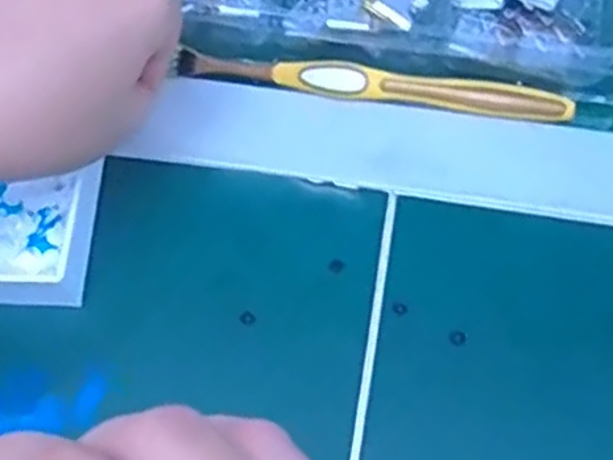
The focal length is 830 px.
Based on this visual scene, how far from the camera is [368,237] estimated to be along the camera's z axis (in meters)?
0.311

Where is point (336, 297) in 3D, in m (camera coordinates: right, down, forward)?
(0.011, 0.024, 0.301)

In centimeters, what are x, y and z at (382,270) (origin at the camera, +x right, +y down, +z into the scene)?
(2.8, 1.5, 30.5)

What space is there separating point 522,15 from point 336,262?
0.137m

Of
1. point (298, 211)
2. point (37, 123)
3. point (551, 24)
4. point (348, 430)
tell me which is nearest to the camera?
point (37, 123)

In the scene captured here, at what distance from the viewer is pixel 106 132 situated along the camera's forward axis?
267 millimetres

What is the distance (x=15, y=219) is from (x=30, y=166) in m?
0.064

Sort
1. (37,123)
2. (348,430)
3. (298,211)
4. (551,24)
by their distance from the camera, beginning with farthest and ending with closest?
(551,24), (298,211), (348,430), (37,123)

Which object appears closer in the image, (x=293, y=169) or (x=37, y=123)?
(x=37, y=123)

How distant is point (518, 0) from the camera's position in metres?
0.348

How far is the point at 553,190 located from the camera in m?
0.319

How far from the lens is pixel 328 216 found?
0.315 meters

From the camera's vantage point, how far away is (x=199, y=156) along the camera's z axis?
32.7 cm

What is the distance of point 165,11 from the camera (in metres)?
0.256

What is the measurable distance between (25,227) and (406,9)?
177mm

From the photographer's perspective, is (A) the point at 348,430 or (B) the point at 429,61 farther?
(B) the point at 429,61

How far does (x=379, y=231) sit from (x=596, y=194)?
0.084 m

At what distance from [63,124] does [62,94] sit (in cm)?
1.1

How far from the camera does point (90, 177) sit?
315mm

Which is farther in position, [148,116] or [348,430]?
[148,116]

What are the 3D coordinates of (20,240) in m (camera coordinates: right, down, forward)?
(-0.106, 0.004, 0.303)

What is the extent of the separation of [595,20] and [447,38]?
0.209 feet

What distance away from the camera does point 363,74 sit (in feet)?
1.086
